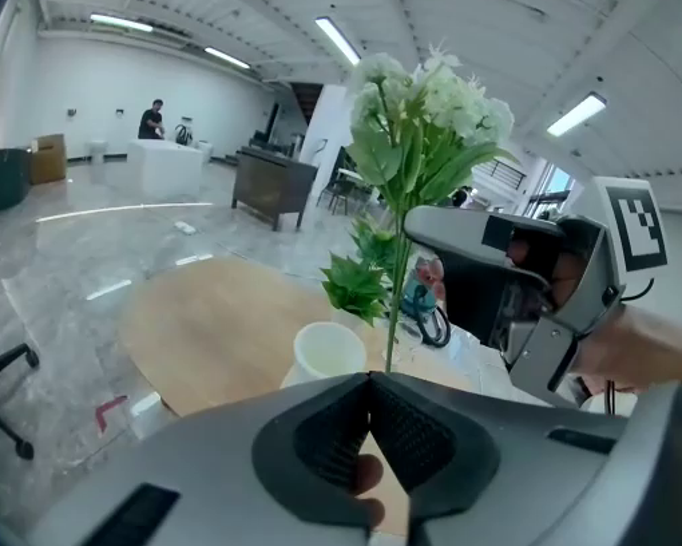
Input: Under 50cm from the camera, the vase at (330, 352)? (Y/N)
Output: Y
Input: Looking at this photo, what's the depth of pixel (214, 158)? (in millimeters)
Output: The depth is 4534mm.
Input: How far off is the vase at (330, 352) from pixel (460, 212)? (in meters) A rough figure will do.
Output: Around 0.21m, point to point.
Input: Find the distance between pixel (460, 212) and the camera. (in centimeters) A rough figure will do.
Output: Depth: 11cm.
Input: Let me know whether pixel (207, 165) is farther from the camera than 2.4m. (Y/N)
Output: Y
